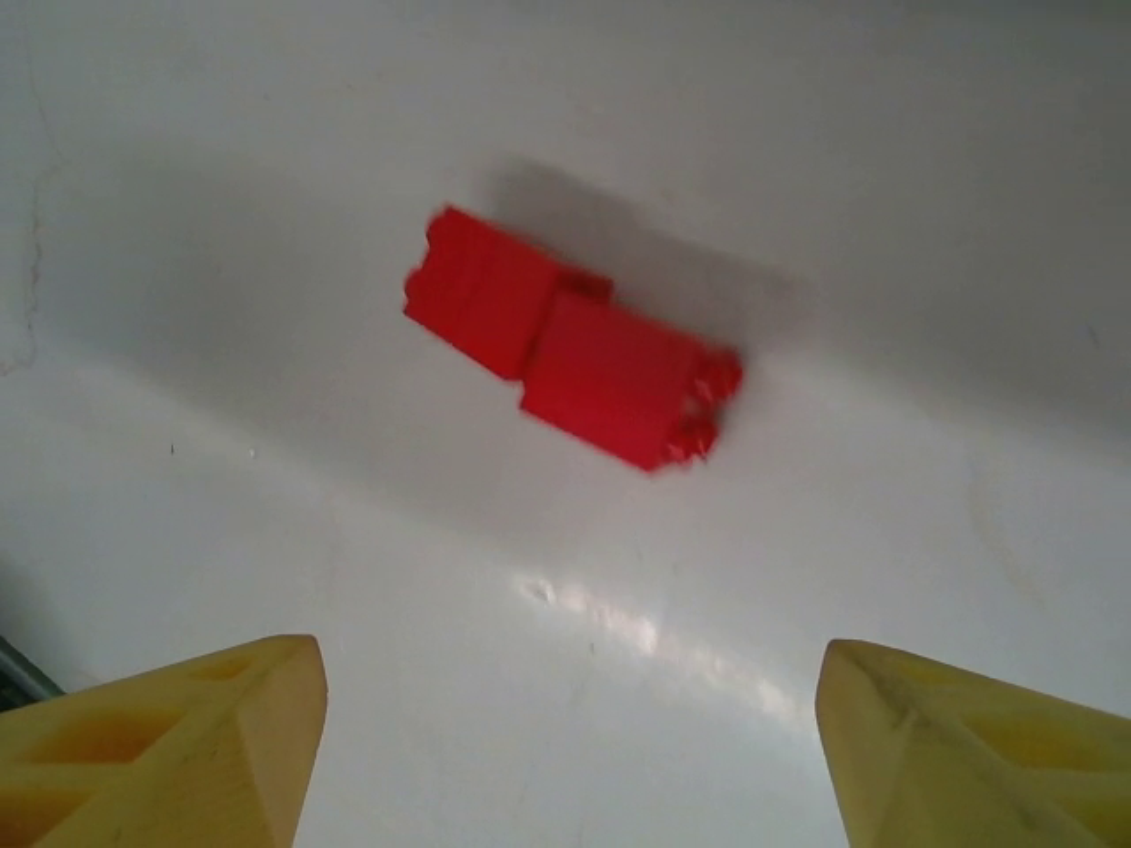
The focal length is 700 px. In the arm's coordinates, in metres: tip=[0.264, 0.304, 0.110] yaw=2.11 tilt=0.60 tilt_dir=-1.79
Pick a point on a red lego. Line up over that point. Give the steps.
Red lego: at (485, 287)
Spot straight below the gripper: (737, 533)
Error right in the image ≈ -0.057 m
Error up in the image ≈ 0.062 m
Image right, in the arm's axes = (cos(yaw), sin(yaw)) = (cos(2.11), sin(2.11)) = (-0.513, 0.858)
Image up, in the arm's axes = (-sin(yaw), cos(yaw)) = (-0.858, -0.513)
Move = error right × image right + error up × image up = -0.057 × (-0.513, 0.858) + 0.062 × (-0.858, -0.513) = (-0.024, -0.081) m
Target = tip + move = (0.264, 0.304) + (-0.024, -0.081) = (0.240, 0.223) m
Distance to move = √((-0.024)² + (-0.081)²) = 0.084 m
Lined up already (within 0.02 m)? 0.084 ≥ 0.02, so no
